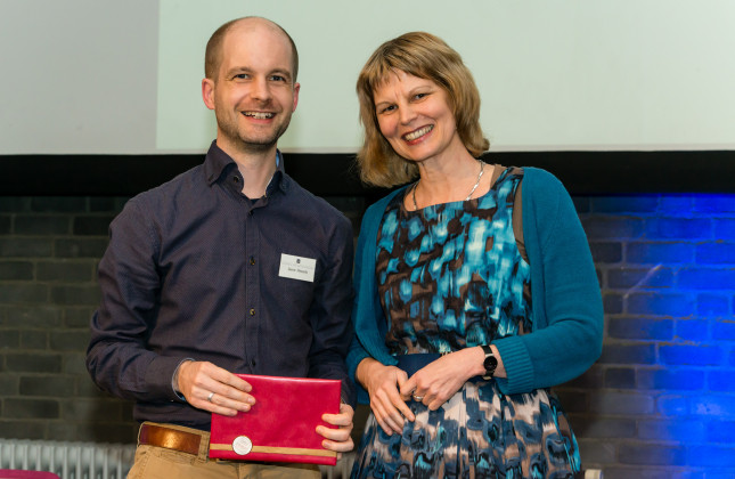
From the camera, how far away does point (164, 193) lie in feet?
6.16

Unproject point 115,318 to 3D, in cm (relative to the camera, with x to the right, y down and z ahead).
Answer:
(-57, 18, 175)

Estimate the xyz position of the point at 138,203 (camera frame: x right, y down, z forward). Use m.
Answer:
(-0.54, -0.08, 1.84)

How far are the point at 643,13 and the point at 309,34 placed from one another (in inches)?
53.7

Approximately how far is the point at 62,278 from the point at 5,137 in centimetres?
97

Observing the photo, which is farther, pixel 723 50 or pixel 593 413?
pixel 593 413

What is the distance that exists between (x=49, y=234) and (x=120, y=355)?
2921 millimetres

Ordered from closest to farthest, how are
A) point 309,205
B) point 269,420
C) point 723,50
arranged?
point 269,420 < point 309,205 < point 723,50

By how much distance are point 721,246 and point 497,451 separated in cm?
245

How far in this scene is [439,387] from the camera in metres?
1.66

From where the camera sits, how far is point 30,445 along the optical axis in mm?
4121

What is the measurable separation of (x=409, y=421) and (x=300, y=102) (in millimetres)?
1948

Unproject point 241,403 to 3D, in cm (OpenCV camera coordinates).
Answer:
(-26, 33, 158)

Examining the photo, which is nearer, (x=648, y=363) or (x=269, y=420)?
(x=269, y=420)

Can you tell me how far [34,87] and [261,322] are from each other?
2356 mm

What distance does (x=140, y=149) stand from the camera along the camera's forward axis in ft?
11.5

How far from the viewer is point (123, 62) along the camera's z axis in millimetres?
3492

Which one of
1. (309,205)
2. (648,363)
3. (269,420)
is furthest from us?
(648,363)

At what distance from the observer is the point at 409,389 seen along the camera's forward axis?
67.2 inches

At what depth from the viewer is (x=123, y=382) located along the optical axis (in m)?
1.70

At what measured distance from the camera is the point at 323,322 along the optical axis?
2.00 m

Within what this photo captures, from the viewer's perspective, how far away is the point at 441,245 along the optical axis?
1.82m

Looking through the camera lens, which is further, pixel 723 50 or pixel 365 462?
pixel 723 50
